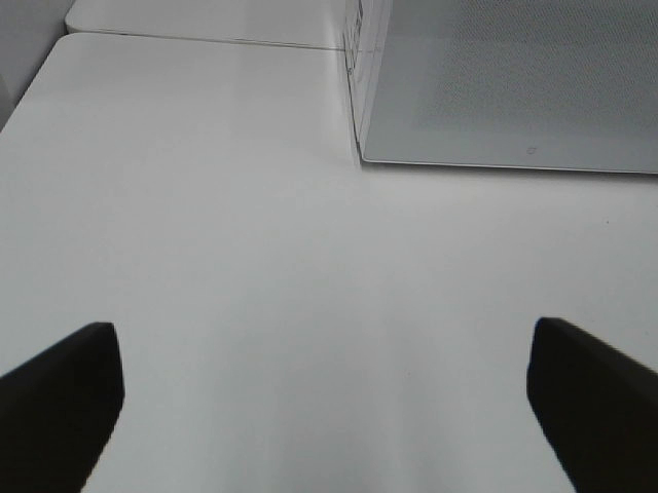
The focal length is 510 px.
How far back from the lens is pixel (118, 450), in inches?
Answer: 12.7
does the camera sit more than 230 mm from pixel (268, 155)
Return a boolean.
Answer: true
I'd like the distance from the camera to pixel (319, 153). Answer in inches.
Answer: 21.5
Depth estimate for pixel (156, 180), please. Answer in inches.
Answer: 19.5
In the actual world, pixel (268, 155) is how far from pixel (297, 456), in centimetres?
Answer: 30.7
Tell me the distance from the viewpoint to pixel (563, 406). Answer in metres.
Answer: 0.107
